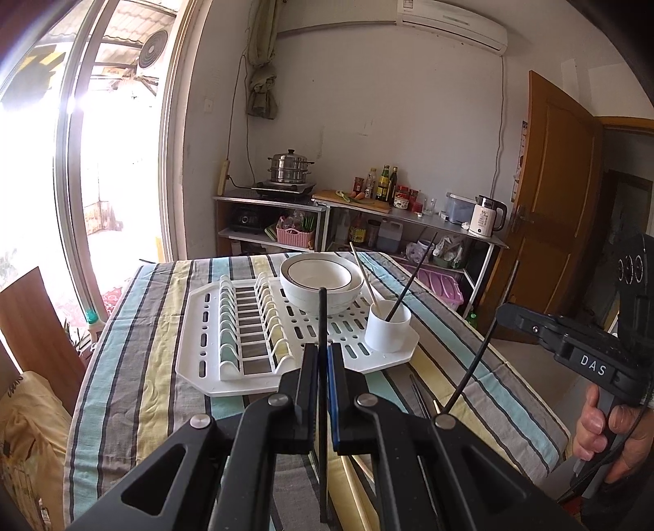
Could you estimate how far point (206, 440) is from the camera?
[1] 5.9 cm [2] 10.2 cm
[1] 5.9 cm
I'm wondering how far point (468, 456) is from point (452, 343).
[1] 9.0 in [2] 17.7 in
[2] 17.7 in
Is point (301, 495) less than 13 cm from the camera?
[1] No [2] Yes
[1] No
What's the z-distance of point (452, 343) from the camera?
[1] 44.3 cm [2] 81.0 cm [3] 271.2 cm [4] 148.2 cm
[1] 44.3 cm
